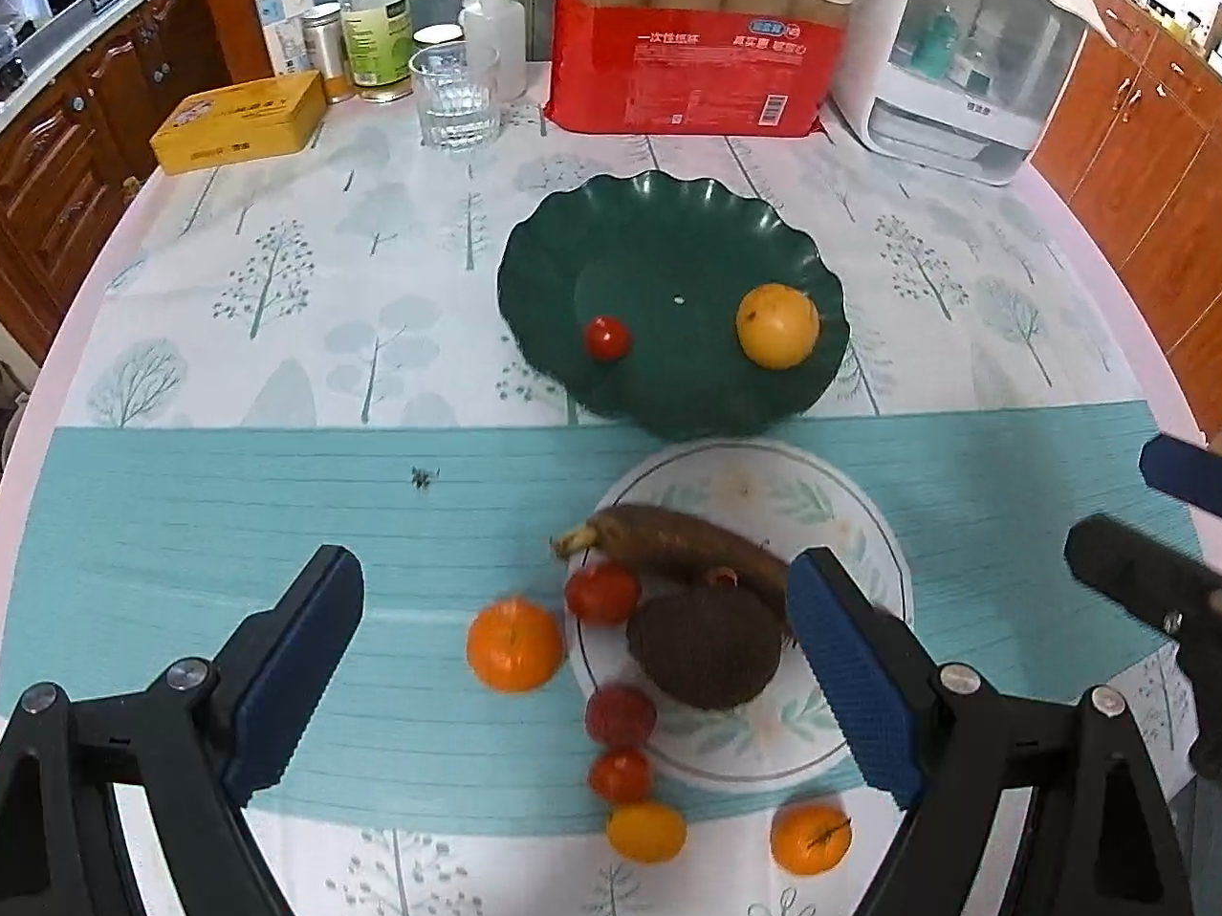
(1) Suppose the white floral plate at 801,495 gets nudged to the right in the picture; would it end up more centred?
Solution: no
(2) Would pulling the white floral plate at 801,495 to the left bring it closer to the centre of the photo?
Solution: yes
(3) Looking from the bottom of the picture upward, is the dark avocado seen earlier than the small tomato at 607,338?
Solution: yes
